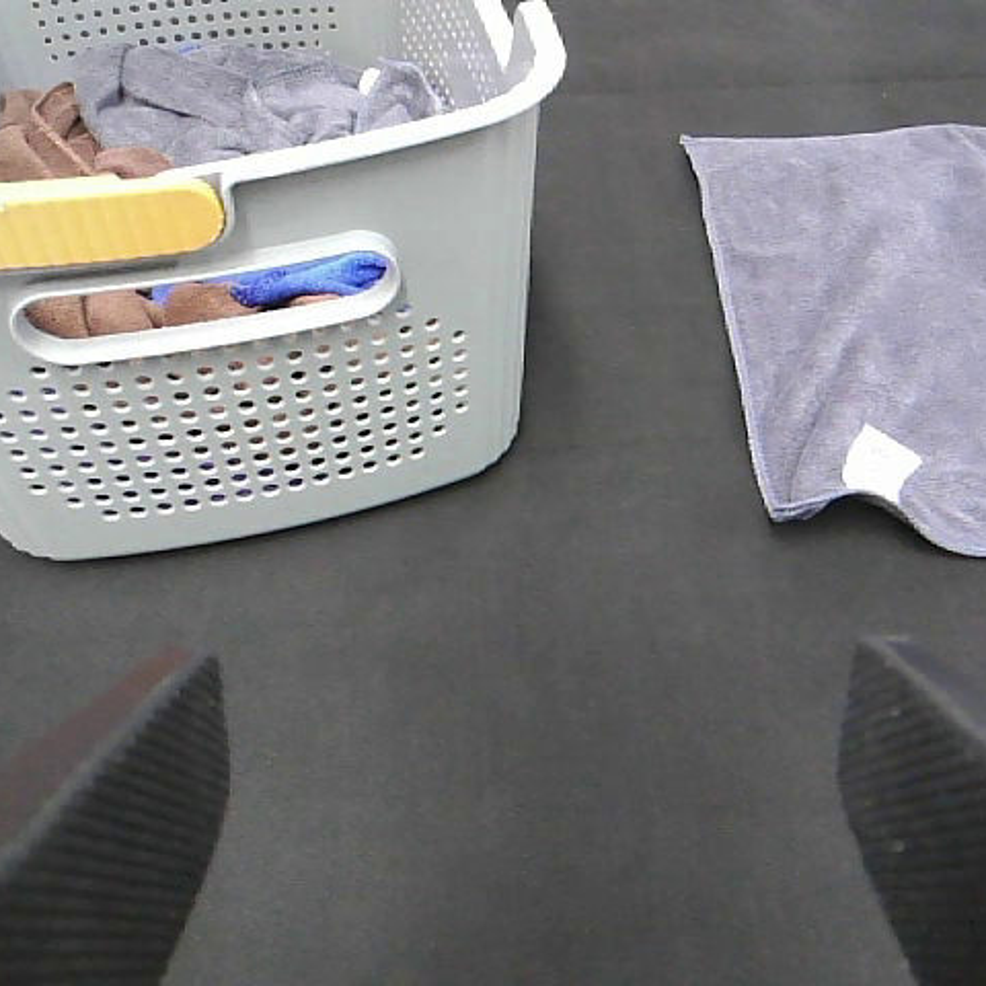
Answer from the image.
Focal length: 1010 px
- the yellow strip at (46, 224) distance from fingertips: 233 mm.
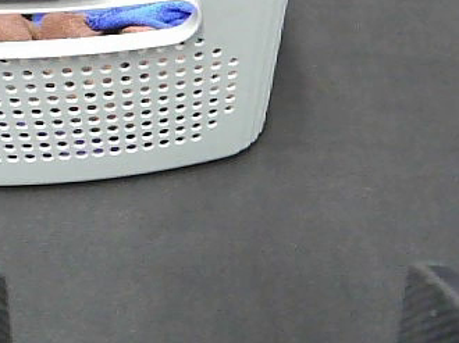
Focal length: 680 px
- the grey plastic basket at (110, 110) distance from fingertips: 279 mm.
